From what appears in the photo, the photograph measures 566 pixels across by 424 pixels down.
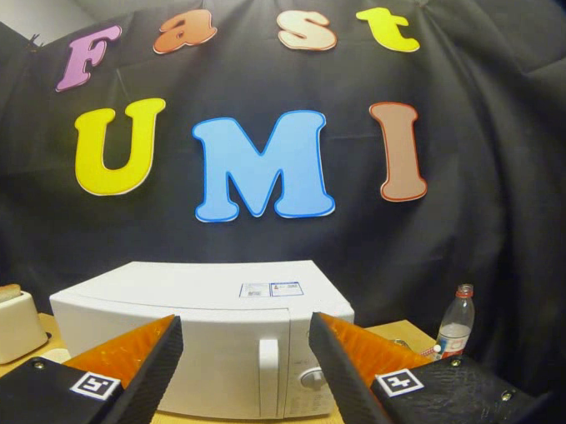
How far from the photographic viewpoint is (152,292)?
12.61 inches

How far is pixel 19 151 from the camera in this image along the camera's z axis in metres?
0.567

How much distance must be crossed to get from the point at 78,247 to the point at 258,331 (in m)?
0.652

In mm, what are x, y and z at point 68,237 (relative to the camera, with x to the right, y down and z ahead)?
(-609, 88, 605)

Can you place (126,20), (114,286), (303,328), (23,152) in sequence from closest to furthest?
(303,328)
(114,286)
(23,152)
(126,20)

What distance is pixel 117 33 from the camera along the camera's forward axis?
0.646 metres

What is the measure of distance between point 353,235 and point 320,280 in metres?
0.305

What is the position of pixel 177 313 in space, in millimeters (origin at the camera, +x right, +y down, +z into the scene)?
(-113, 129, 264)

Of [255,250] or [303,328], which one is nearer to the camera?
[303,328]

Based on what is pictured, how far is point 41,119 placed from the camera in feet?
1.945

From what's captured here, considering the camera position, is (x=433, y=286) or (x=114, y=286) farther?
(x=433, y=286)

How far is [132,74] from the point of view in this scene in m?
0.653

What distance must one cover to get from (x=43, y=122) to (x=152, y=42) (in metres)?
0.481

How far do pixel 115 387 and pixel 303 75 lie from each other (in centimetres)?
80.3

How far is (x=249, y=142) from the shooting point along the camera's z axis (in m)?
0.666

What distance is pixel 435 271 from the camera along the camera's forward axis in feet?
2.084

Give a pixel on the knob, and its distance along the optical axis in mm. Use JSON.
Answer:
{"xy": [313, 378], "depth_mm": 264}

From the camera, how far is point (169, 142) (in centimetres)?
65.6
